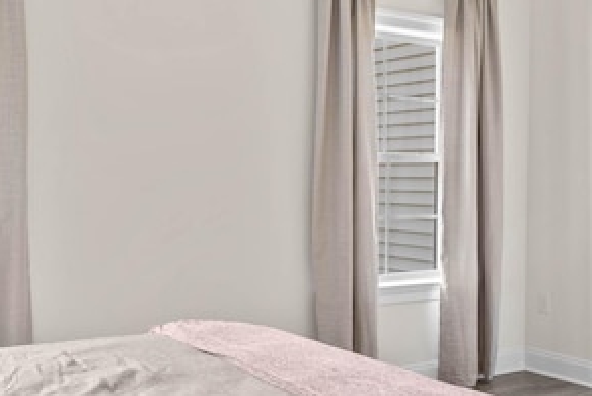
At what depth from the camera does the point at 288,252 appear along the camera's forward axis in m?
4.33

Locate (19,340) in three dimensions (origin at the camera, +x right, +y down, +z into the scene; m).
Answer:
(-1.07, 0.56, 3.52)

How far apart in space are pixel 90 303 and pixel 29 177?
592 millimetres

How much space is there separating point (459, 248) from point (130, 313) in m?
1.86

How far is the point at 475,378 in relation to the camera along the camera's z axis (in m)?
4.78

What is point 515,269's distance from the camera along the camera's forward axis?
17.1 ft

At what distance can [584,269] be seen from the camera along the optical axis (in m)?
4.87

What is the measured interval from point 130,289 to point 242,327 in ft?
3.58

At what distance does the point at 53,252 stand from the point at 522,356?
2.93 metres

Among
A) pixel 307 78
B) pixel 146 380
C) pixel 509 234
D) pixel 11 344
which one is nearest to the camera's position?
pixel 146 380

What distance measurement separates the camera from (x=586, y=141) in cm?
485

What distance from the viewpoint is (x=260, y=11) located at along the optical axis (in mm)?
4224

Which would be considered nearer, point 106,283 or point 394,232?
point 106,283

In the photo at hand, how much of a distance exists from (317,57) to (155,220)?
1154 millimetres

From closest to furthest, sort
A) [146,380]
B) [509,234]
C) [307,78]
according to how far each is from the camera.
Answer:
[146,380] → [307,78] → [509,234]

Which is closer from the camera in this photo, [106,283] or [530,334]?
[106,283]

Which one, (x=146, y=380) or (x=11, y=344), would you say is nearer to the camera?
(x=146, y=380)

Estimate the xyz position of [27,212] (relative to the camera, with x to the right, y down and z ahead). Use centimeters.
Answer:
(-106, 6, 360)

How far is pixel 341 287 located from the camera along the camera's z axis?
4304mm

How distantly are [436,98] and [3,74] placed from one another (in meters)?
2.44

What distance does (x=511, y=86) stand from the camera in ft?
16.8

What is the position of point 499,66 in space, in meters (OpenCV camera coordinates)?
(1.18, -0.77, 4.90)

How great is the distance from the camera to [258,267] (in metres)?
4.24
